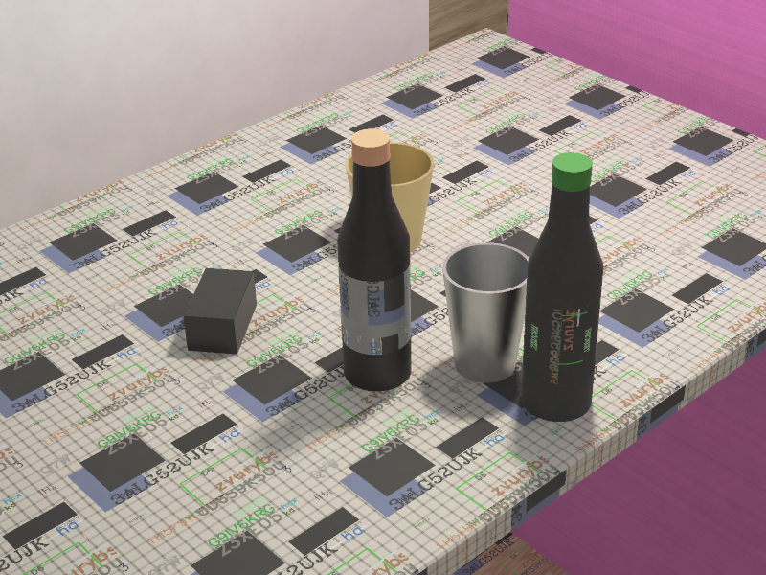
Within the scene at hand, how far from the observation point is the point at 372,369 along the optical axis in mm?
1138

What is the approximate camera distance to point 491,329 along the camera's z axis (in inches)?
43.93

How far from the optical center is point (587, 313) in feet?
3.462

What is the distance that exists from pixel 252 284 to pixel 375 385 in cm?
17.0

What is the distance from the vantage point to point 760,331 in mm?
1214

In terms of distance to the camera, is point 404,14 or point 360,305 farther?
point 404,14

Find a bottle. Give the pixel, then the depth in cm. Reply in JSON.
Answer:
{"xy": [563, 300], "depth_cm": 104.3}

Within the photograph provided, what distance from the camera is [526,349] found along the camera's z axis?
109.7 cm

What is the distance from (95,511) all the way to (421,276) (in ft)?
1.348

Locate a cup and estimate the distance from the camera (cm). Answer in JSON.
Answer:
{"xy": [485, 313], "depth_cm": 110.5}

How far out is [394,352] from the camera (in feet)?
3.714

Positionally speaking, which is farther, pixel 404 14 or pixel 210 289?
pixel 404 14

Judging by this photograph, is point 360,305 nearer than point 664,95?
Yes

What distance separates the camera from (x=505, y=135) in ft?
5.008

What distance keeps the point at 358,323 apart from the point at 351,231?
8.5 cm

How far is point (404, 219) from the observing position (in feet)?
4.252

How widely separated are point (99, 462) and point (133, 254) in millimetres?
309

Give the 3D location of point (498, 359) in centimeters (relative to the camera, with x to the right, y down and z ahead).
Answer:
(9.9, 6.2, 114.1)

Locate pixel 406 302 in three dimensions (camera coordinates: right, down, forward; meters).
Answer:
(0.020, 0.012, 1.116)
